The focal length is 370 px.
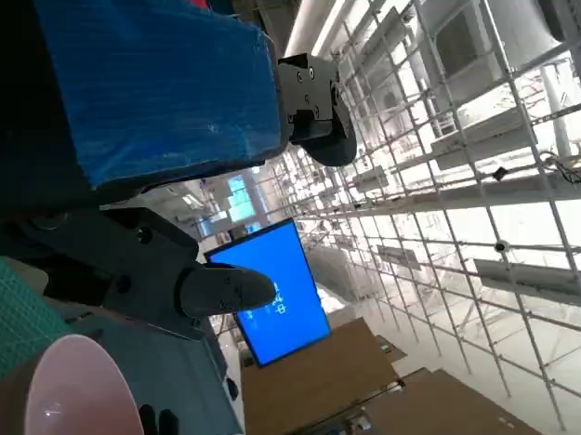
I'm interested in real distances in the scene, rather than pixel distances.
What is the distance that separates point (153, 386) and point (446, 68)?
3200mm

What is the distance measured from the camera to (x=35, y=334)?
0.44 meters

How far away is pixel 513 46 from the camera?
2.47m

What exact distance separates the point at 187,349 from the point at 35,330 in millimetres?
698

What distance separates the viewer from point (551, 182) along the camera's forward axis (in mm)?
2598

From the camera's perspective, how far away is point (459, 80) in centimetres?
301.6

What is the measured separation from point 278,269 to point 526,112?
7.265ft

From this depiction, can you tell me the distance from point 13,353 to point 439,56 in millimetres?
3504

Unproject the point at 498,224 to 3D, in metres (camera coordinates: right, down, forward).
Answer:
(1.868, 0.063, 3.263)

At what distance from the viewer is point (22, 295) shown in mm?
443

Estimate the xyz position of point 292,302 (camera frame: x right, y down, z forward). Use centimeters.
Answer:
(0.7, 37.0, 158.2)

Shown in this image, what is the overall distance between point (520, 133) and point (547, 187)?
43.6cm

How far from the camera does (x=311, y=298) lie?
1609 mm

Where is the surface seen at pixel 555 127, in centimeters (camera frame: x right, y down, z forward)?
(179.3, -60.7, 246.2)

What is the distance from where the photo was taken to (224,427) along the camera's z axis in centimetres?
108.5

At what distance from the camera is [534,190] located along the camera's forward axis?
272.8cm

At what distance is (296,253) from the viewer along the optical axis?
1553mm
